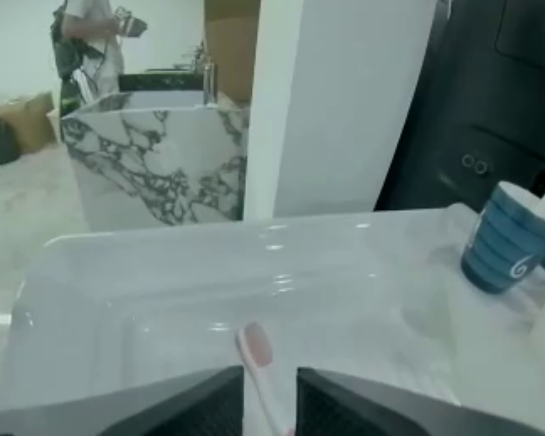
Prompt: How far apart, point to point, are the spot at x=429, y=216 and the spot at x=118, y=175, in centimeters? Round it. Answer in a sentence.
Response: The Euclidean distance from the spot at x=429, y=216 to the spot at x=118, y=175 measures 70 centimeters.

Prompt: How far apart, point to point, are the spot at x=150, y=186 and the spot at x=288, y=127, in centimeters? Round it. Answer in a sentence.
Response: The Euclidean distance from the spot at x=150, y=186 to the spot at x=288, y=127 measures 46 centimeters.

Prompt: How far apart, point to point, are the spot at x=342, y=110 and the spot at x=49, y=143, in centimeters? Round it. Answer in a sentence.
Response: The Euclidean distance from the spot at x=342, y=110 to the spot at x=49, y=143 measures 350 centimeters.

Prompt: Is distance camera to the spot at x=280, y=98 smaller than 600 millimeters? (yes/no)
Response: yes

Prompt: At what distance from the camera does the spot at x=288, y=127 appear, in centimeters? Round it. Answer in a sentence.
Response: The range from the camera to the spot at x=288, y=127 is 38 centimeters.

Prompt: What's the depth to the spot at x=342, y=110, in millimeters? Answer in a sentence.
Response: Measured from the camera, the spot at x=342, y=110 is 394 millimeters away.

